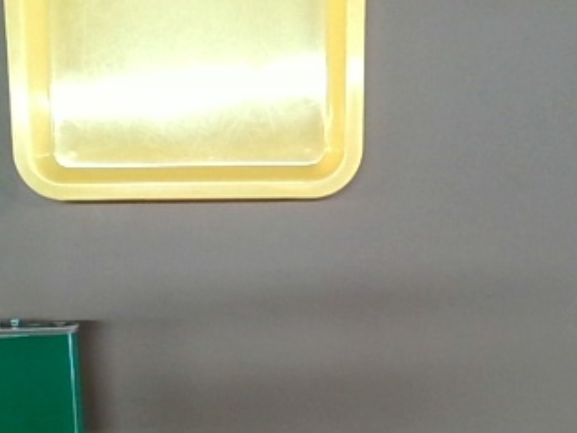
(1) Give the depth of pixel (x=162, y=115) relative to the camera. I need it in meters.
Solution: The depth is 0.56 meters.
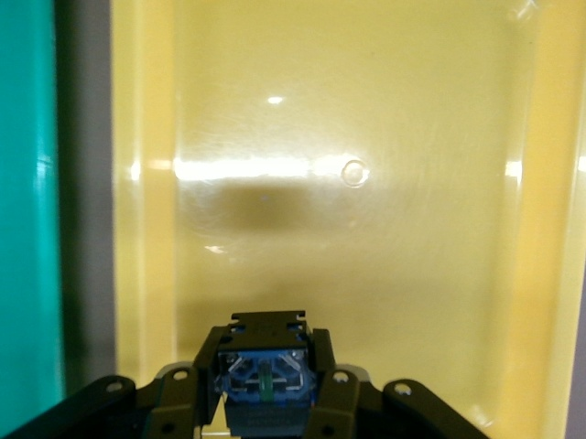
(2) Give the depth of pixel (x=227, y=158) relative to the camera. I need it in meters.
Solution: The depth is 0.21 meters.
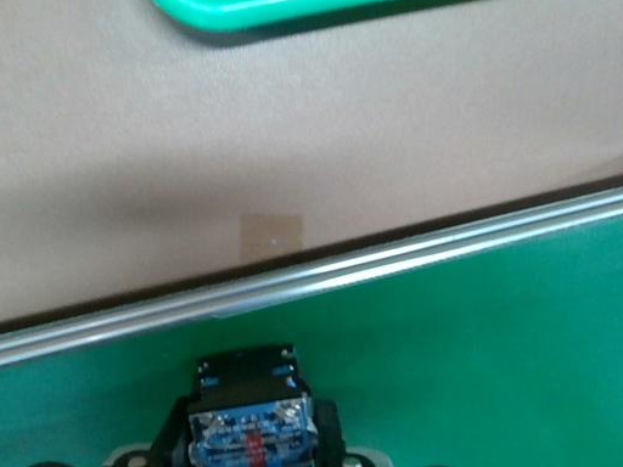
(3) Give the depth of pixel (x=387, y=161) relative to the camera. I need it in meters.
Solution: The depth is 0.22 meters.
